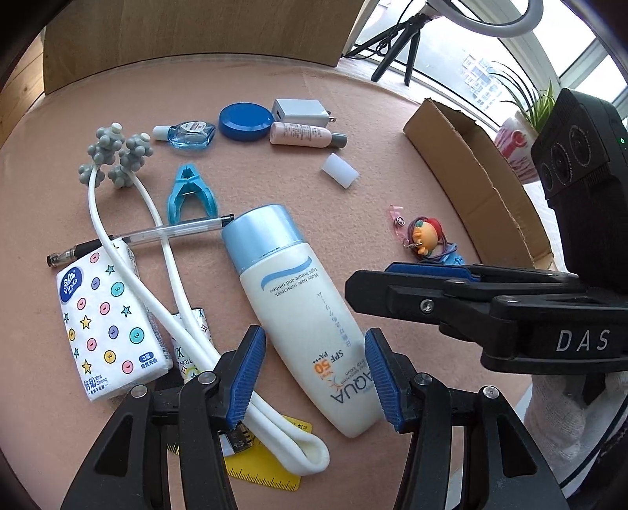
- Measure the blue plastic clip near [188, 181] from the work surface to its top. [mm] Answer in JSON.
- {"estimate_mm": 19}
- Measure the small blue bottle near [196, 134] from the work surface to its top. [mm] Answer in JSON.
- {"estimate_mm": 17}
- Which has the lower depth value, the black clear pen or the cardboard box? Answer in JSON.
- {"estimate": "black clear pen"}
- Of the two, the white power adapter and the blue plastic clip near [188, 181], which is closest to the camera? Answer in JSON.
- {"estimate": "blue plastic clip"}
